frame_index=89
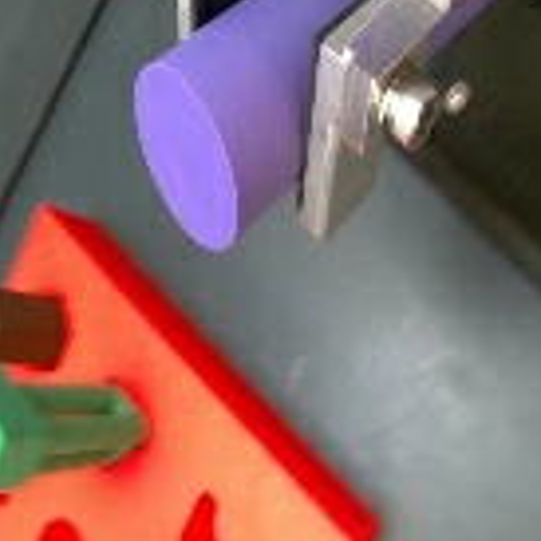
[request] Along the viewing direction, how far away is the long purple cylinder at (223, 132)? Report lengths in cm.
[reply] 12.7 cm
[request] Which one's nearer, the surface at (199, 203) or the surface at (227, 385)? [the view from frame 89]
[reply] the surface at (199, 203)
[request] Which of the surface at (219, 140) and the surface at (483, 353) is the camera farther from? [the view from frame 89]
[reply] the surface at (483, 353)
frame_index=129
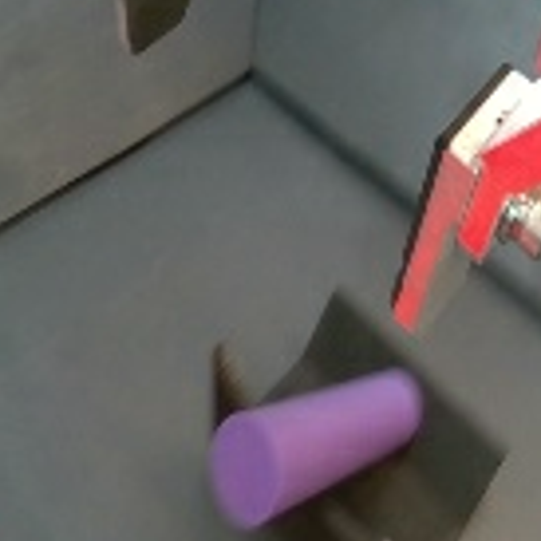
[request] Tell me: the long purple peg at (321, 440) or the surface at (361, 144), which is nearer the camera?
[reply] the long purple peg at (321, 440)
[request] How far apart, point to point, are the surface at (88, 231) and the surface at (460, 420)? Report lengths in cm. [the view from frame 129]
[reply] 27.4 cm
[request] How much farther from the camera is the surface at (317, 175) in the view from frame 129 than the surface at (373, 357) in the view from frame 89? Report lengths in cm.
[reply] 18.7 cm
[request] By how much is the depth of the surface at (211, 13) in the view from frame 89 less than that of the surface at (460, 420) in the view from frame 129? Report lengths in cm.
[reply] 19.3 cm
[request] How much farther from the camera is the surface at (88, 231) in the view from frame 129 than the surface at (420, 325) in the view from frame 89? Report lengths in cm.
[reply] 14.0 cm
